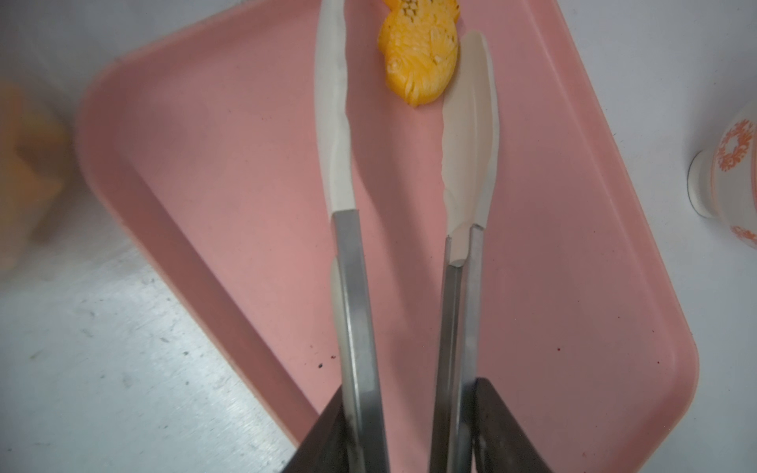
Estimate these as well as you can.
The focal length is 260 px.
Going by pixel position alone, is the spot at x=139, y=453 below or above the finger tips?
below
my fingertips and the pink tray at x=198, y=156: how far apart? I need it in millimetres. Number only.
124
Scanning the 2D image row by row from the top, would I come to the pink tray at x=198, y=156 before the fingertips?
yes
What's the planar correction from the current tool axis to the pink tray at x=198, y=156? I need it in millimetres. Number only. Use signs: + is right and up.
-88, 69
